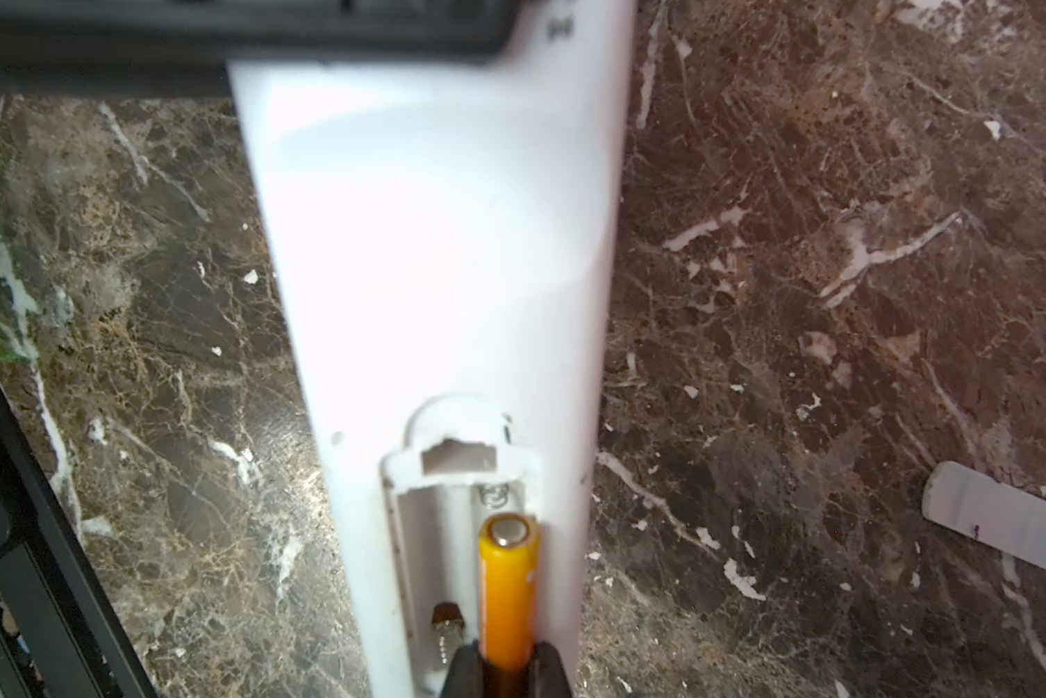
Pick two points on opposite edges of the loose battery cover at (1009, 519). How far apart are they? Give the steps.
Physical size ≈ 2.5 cm
Endpoints: (997, 549), (1022, 491)
Apparent size = √((1022 − 997)² + (549 − 491)²) = 63 px
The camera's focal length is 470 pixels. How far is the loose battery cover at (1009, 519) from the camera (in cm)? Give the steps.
Depth = focal length × physical size / apparent size = 470 × 2.5 / 63 = 18.7 cm
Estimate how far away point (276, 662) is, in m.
0.211
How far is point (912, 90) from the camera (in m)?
0.213
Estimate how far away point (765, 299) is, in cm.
21.0
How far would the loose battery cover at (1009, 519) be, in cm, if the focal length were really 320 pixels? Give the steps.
Depth = focal length × physical size / apparent size = 320 × 2.5 / 63 = 12.7 cm
